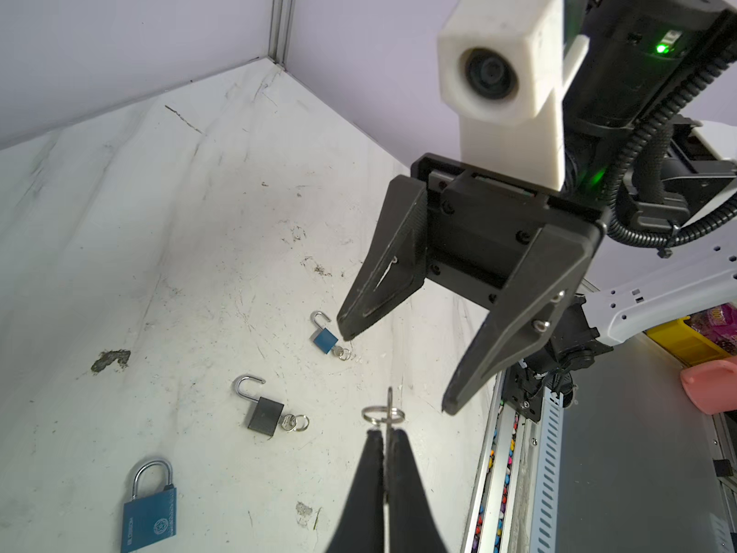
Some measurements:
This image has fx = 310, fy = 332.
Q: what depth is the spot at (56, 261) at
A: Somewhere near 36.6 cm.
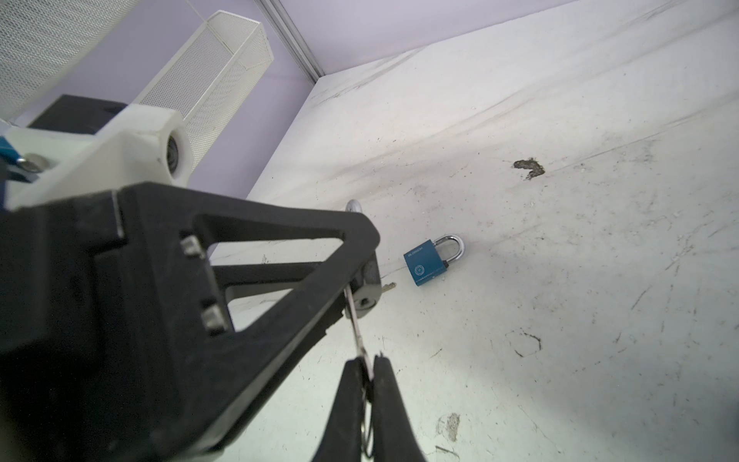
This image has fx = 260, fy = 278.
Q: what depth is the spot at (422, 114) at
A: Somewhere near 41.0 cm.
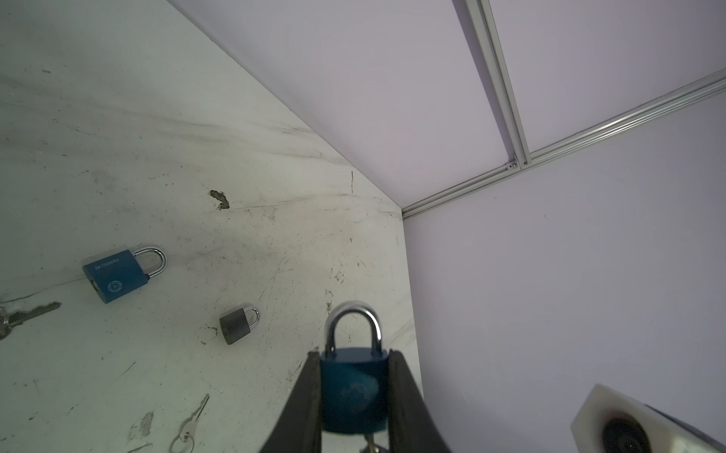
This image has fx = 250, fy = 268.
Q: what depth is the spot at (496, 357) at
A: Somewhere near 63.6 cm.
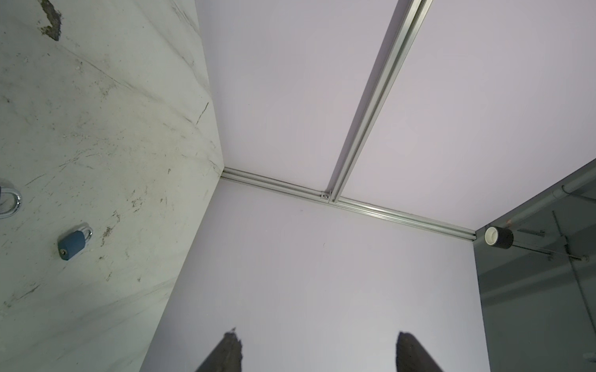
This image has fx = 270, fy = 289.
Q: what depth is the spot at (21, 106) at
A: Somewhere near 26.7 cm.
